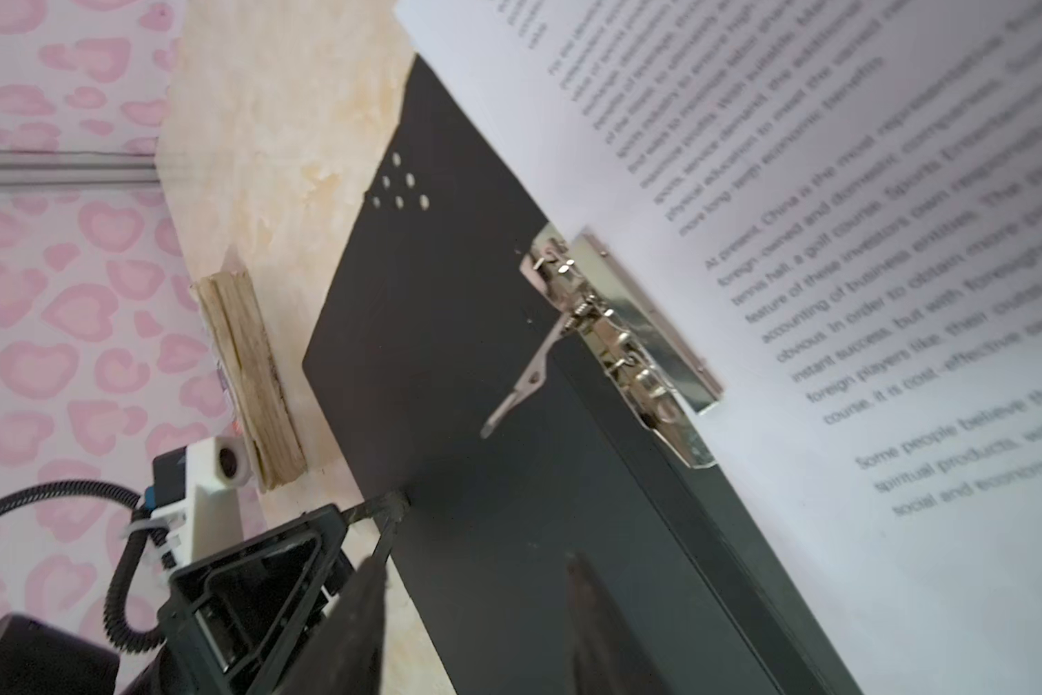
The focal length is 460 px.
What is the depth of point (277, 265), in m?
0.398
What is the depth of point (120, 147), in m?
0.624
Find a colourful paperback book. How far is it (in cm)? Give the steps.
Pixel: (250, 375)
Edges: (217, 273), (287, 483)
Span in the image = √((287 − 217)² + (483 − 273)²) = 221 px
Real span ≈ 19.3 cm
Distance from the camera = focal length × real span / span in the image = 460 × 19.3 / 221 = 40.2 cm
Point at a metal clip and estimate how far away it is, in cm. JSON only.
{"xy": [615, 331], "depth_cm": 17.1}
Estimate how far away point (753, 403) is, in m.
0.144
